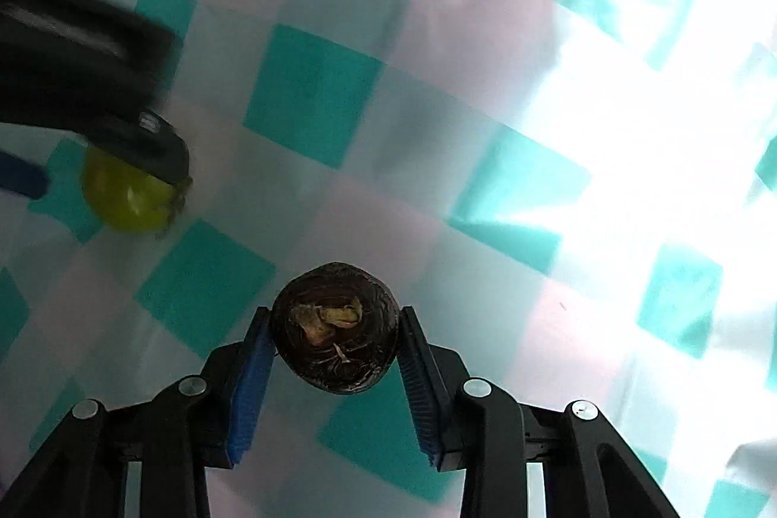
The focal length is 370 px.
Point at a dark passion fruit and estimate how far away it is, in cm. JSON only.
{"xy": [334, 320], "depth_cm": 10.1}
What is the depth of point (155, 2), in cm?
19.4
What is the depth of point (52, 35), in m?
0.061
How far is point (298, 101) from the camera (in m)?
0.192
